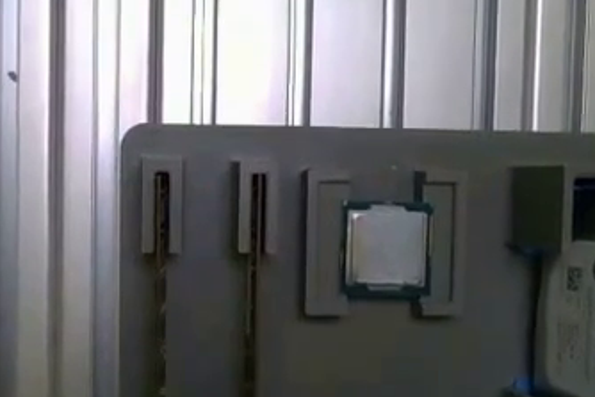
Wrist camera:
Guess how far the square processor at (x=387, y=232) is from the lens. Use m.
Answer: Estimated at 0.273m.
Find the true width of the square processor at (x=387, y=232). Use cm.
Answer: Around 3.3cm across.
